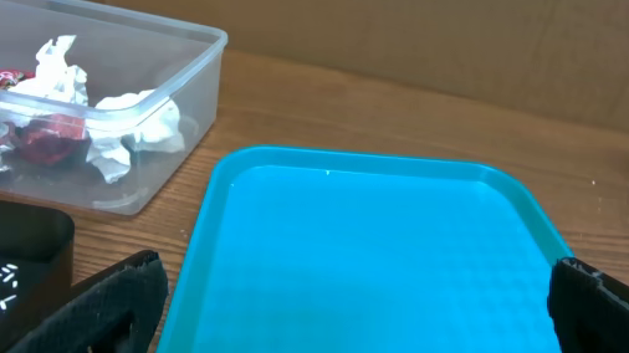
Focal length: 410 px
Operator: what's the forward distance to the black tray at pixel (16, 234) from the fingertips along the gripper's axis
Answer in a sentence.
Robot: Looking down the gripper's axis, the fingertips are behind the black tray by 4.8 inches.
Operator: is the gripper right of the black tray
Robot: Yes.
